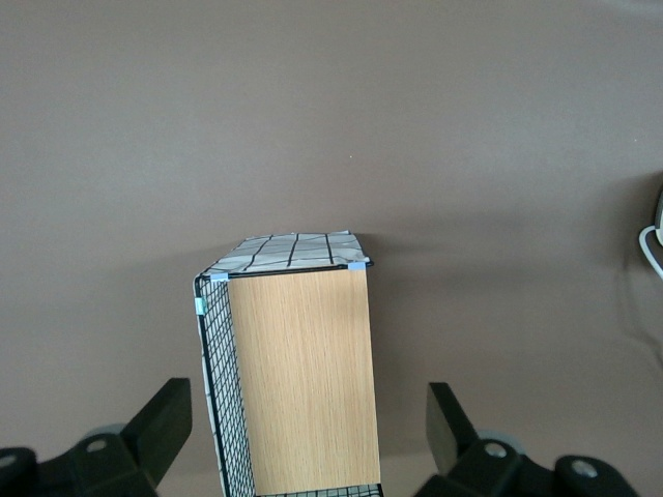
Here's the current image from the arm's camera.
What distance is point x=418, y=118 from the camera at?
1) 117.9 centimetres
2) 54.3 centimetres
2
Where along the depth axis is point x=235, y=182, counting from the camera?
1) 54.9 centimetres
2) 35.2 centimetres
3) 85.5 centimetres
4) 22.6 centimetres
1
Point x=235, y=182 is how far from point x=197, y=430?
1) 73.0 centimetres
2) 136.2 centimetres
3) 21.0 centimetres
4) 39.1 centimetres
4
